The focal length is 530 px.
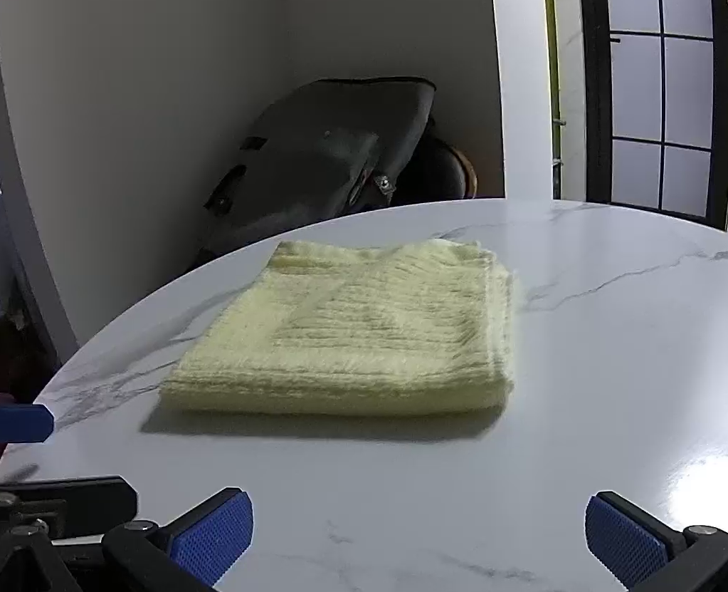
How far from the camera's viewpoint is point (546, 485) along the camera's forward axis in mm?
178

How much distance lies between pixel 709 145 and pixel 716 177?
15.5 cm

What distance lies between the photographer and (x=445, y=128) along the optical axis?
92.1 cm

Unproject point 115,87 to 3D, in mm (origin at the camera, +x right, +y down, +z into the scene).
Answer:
(-433, -370, 796)

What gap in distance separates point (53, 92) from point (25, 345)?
1200 mm

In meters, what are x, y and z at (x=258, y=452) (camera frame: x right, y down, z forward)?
(-0.047, 0.067, 0.220)

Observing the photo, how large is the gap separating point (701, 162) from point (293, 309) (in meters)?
2.44

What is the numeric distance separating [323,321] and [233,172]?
69.7 centimetres

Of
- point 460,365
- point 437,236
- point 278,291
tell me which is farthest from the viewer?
point 437,236

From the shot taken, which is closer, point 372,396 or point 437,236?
point 372,396

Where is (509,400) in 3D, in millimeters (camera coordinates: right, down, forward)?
(65, 46, 227)

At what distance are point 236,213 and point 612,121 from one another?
2.10m

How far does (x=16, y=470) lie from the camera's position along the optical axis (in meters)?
0.23

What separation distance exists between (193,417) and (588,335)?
21.2 centimetres

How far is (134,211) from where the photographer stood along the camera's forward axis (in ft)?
2.88

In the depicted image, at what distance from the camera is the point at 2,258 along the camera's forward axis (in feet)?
5.12

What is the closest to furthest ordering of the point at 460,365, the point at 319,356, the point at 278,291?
the point at 460,365 < the point at 319,356 < the point at 278,291

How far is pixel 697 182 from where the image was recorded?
2102 millimetres

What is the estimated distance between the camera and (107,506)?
149 mm

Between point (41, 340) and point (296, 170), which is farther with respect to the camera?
point (41, 340)

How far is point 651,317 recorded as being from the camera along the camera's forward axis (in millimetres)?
277

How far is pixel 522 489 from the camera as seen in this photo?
0.18 meters

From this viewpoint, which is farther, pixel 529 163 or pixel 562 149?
pixel 562 149
